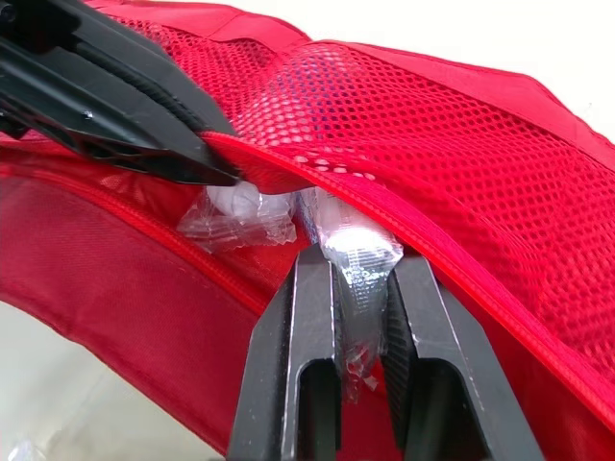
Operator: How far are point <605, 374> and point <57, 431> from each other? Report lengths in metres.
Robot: 0.154 m
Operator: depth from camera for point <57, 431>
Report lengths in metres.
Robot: 0.114 m
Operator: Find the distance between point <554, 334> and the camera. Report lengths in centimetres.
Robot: 9.2 cm
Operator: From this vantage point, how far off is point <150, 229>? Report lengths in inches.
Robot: 4.7 in
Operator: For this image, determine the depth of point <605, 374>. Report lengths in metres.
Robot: 0.087 m
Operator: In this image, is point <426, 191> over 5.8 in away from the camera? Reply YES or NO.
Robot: NO
